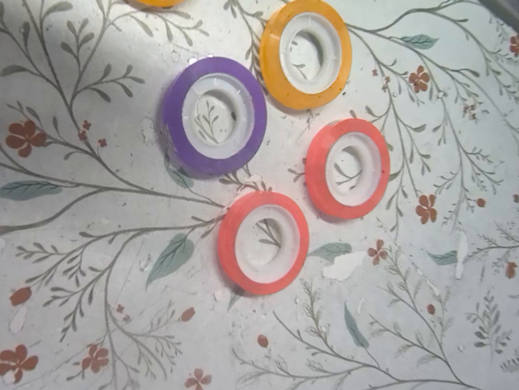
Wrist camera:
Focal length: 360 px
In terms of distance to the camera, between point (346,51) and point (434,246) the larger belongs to point (434,246).
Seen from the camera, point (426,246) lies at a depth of eleven inches.
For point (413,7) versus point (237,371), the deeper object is point (413,7).
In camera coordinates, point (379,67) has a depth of ten inches.
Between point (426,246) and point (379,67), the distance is five inches.
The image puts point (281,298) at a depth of nine inches.
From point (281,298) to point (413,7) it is seven inches.
